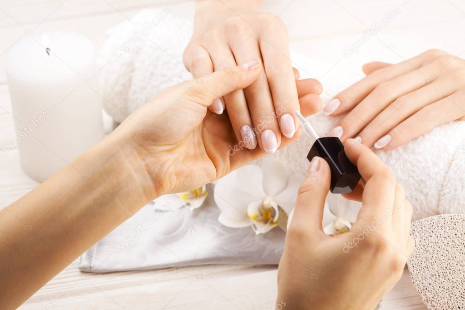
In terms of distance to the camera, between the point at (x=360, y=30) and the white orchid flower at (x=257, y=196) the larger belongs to the point at (x=360, y=30).
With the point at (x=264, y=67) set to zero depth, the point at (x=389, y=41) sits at 16 cm.
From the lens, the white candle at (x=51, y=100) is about 54 cm away.
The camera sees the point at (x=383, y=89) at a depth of 55 cm.
